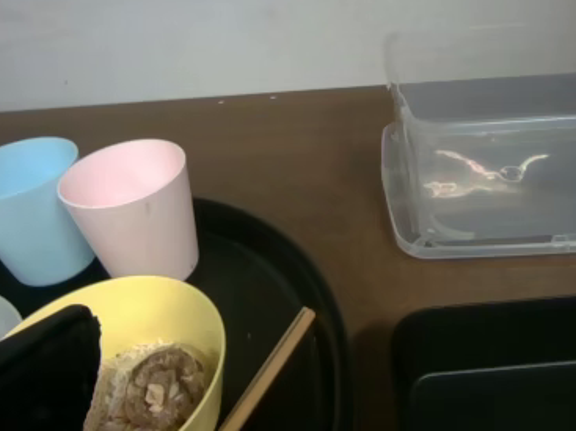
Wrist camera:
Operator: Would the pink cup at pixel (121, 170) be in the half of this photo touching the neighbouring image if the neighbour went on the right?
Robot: no
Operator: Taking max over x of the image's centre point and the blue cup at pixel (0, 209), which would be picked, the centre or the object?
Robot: the centre
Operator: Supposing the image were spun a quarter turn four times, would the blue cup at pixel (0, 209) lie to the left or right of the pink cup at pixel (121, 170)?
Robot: left
